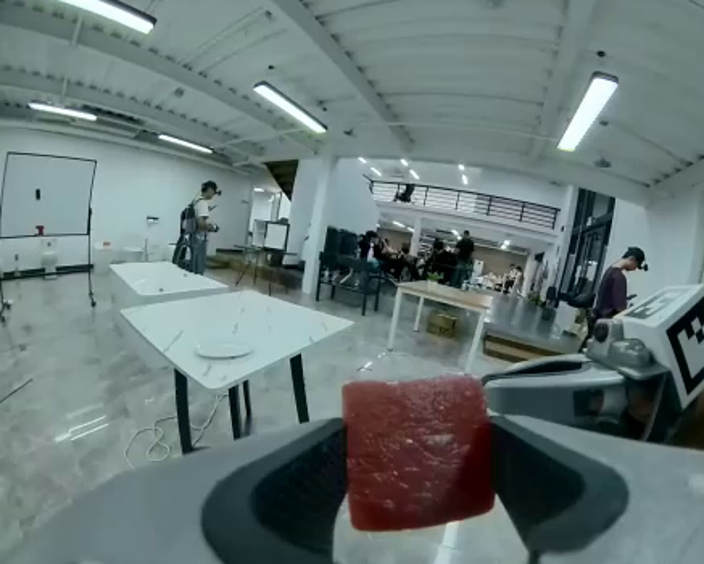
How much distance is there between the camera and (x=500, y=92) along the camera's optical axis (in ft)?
5.978

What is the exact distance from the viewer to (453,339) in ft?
10.383

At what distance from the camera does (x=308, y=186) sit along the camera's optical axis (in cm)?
513.2

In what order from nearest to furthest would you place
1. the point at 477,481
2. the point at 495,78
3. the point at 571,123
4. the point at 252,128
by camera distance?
the point at 477,481
the point at 571,123
the point at 495,78
the point at 252,128

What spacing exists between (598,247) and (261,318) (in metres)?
6.457

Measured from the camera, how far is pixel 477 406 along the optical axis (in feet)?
0.307

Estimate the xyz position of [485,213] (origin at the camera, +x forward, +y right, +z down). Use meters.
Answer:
(5.179, 3.140, -1.725)

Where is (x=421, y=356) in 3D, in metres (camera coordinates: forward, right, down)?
(2.574, 0.757, 0.849)

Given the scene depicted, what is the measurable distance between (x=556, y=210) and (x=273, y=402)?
655.5cm

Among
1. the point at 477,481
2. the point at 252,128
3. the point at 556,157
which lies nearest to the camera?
the point at 477,481

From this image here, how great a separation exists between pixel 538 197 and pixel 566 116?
363.4 cm

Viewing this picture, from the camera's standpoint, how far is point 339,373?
2.116 metres

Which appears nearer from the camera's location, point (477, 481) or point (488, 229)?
point (477, 481)

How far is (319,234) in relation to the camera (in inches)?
184.10

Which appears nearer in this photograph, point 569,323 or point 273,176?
point 569,323

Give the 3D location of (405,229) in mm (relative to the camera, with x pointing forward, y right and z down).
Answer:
(5782, 1258, -1293)

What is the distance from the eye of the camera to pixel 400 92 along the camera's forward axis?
2.410 m

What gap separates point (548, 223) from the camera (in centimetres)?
451.7

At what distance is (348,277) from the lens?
4.255m

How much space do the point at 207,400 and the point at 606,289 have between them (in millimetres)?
3294

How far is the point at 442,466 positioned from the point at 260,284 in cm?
522.8

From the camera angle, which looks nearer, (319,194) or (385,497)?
(385,497)

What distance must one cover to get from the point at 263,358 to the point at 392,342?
7.271 feet
